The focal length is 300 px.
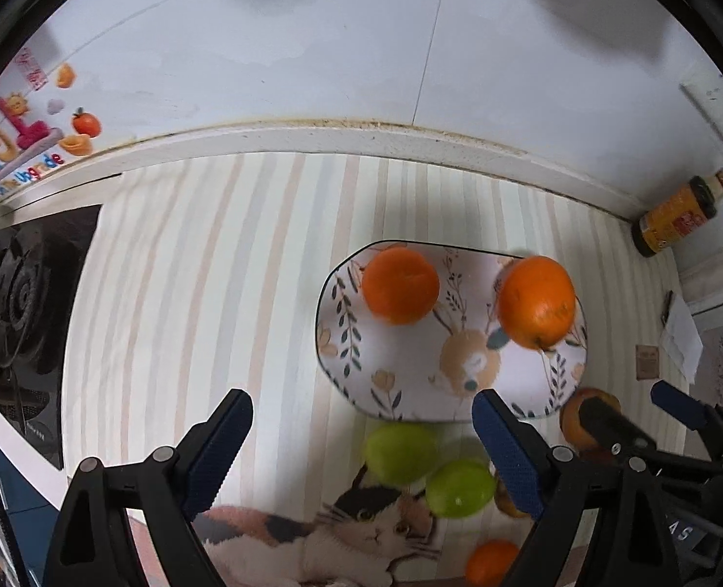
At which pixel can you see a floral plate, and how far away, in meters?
[407,366], 0.258 meters

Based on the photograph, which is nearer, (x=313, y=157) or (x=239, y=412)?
(x=239, y=412)

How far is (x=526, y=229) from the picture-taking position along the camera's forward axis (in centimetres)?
31.4

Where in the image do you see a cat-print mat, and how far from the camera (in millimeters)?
(339, 536), 214 millimeters

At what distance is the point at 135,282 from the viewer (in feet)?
0.92

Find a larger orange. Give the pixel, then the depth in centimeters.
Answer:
(536, 302), 20.9 centimeters

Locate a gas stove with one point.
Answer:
(13, 294)

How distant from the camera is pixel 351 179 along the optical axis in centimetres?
32.2

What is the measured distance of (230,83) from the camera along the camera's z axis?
0.774 ft

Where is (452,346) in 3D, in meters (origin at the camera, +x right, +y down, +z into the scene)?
(0.084, 0.049, 0.265)

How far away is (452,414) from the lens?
9.07 inches

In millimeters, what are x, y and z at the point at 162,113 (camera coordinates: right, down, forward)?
(-243, -226, 258)

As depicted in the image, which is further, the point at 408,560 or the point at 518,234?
the point at 518,234

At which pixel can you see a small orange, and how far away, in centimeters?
(400, 284), 22.6 centimeters

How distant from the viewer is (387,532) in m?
0.22

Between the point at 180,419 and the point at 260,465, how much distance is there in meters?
0.10

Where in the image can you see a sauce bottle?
[675, 216]

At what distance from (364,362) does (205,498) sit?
0.656ft

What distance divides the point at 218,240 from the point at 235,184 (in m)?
0.08

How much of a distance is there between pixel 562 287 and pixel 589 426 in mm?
130

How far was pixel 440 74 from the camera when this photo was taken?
221mm

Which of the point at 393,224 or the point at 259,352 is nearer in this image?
the point at 259,352

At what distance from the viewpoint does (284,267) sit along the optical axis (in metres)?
0.29
